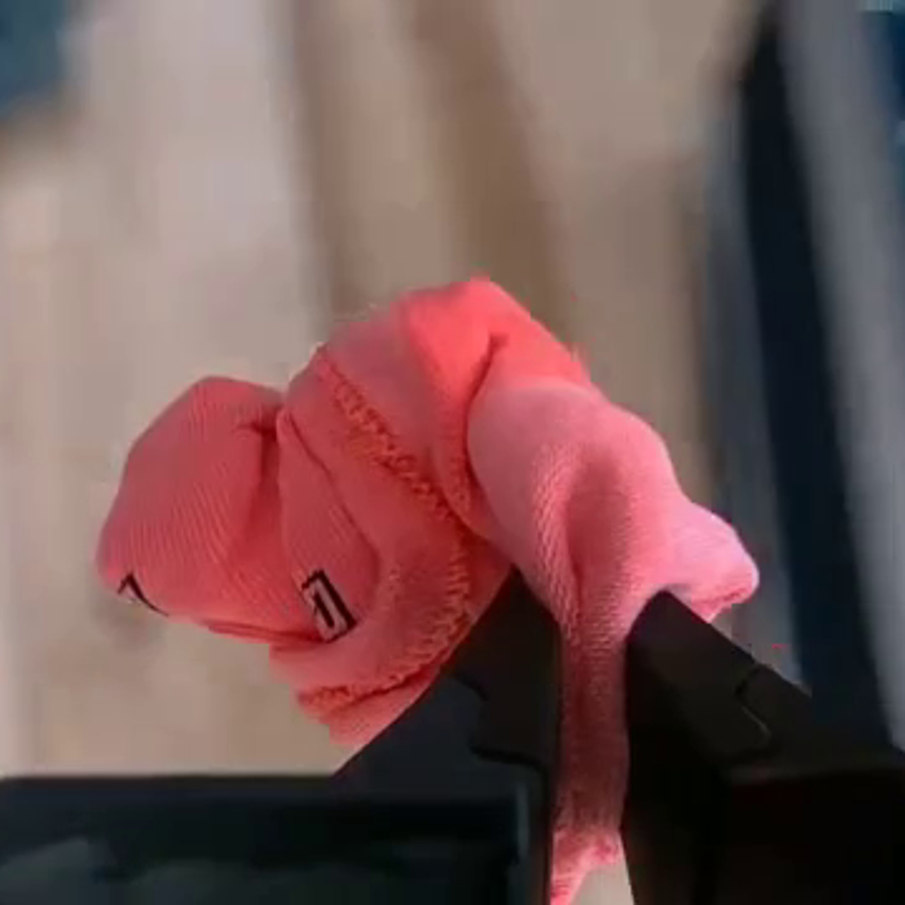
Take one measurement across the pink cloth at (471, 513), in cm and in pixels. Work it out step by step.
Actual size ≈ 6.0 cm
Opposite edges: (325, 722), (577, 364)
Size in pixels = √((577 − 325)² + (722 − 364)²) = 438 px
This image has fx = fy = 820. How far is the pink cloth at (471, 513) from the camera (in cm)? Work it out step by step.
Distance from the camera = focal length × actual size ÷ size in pixels = 820 × 6.0 ÷ 438 = 11.2 cm
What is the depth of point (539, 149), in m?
0.297
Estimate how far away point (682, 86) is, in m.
0.318
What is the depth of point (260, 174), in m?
0.271
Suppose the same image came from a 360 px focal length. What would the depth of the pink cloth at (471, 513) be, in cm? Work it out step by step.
Distance from the camera = focal length × actual size ÷ size in pixels = 360 × 6.0 ÷ 438 = 4.9 cm
